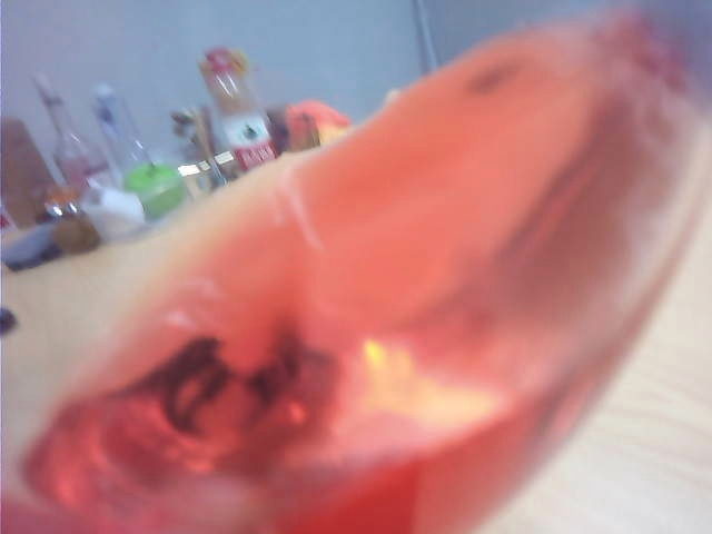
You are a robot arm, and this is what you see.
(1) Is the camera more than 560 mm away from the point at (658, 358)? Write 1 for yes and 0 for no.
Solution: 0
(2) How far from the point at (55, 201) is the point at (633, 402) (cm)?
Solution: 90.8 cm
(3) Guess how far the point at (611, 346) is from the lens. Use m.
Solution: 0.351 m
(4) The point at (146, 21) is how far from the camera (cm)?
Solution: 116.8 cm
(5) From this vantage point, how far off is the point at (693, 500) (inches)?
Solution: 9.2 in
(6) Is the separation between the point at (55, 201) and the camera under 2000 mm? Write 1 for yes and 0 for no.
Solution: 1
